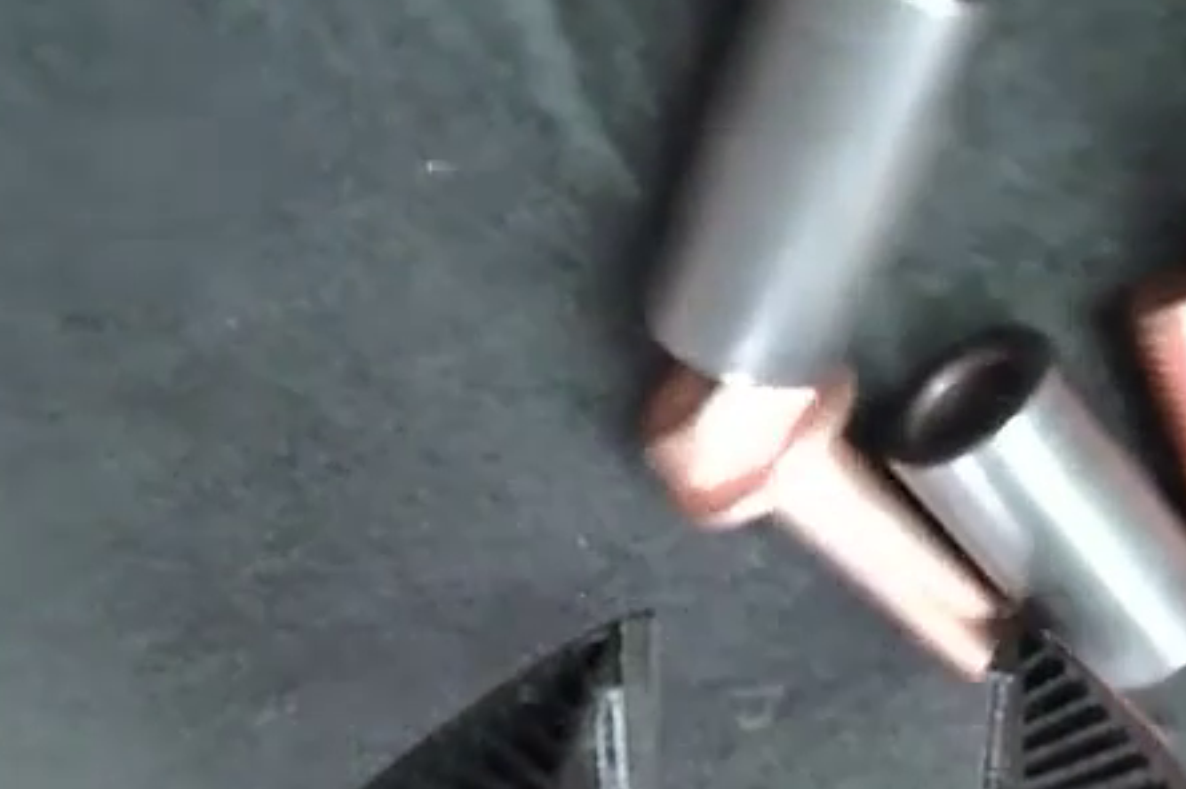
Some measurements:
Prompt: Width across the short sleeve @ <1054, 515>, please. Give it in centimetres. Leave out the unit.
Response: 1.9

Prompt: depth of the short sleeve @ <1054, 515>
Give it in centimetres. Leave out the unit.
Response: 11.5

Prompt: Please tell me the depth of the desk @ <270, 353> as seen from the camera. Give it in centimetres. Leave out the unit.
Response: 11.8

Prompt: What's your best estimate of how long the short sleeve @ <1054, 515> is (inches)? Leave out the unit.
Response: 1.6

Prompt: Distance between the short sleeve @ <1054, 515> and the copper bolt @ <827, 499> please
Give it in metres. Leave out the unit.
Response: 0.022

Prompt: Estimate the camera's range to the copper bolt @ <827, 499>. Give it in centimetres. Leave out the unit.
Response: 11.8

